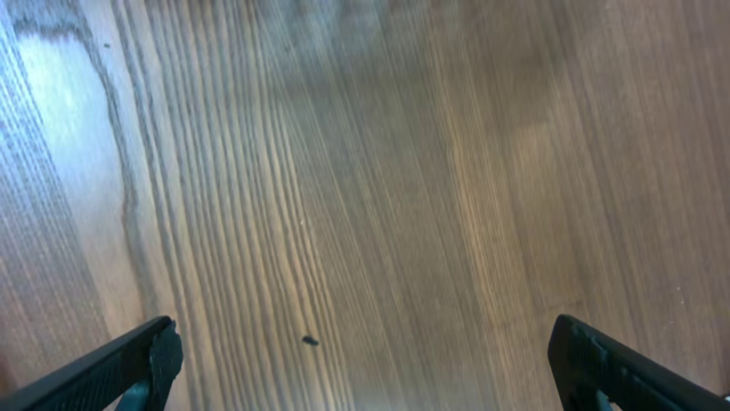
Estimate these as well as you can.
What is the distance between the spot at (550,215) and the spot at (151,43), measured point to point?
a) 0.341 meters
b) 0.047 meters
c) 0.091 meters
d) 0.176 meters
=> a)
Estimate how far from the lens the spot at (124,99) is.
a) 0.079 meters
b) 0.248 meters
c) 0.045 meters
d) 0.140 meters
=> b)
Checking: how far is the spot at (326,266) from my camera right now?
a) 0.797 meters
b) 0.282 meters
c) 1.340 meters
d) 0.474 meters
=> b)
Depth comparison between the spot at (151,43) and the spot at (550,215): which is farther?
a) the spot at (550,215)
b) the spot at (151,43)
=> a)
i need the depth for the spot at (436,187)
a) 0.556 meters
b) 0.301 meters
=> b)
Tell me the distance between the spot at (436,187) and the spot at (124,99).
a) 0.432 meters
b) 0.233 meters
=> b)
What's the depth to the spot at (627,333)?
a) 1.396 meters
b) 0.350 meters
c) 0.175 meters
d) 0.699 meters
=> b)
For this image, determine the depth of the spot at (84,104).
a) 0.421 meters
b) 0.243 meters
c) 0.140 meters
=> b)
